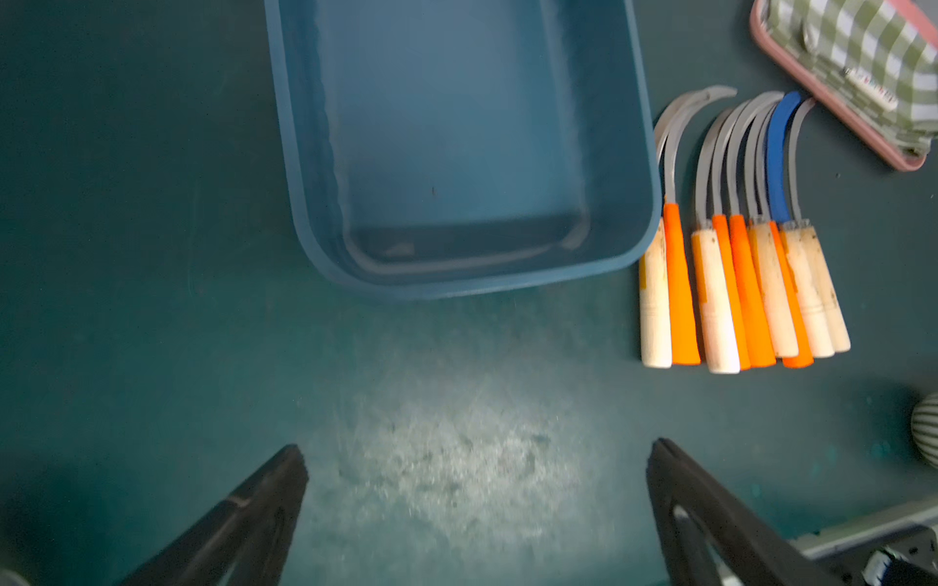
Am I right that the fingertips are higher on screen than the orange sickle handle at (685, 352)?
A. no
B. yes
A
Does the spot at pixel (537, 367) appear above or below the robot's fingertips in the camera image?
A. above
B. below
A
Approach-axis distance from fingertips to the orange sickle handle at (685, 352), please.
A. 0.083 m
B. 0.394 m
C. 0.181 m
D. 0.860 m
C
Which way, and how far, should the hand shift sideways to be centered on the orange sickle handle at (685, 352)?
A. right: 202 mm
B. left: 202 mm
A
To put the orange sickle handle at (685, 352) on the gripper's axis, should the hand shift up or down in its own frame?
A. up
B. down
B
